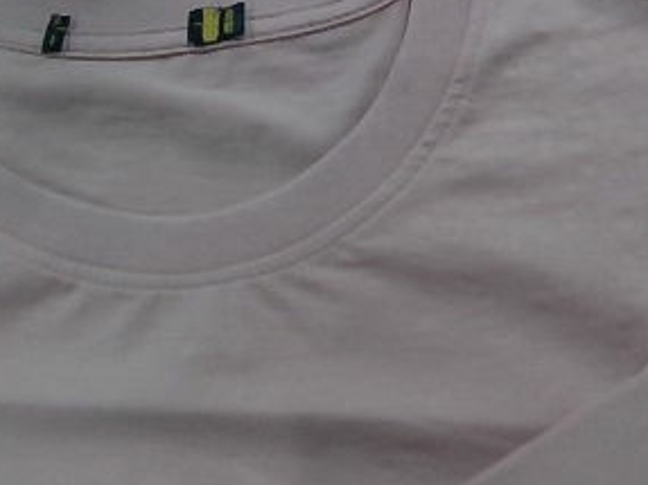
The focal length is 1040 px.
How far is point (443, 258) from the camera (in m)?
0.263
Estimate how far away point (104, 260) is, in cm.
28.2
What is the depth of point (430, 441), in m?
0.246
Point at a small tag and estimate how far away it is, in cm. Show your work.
Location: (211, 23)
Opposite edges: (189, 28), (243, 22)
Span in pixels = √((243 − 189)² + (28 − 22)²) = 54 px
Actual span ≈ 1.6 cm
Distance = focal length × actual span / span in pixels = 1040 × 1.6 / 54 = 30.8 cm
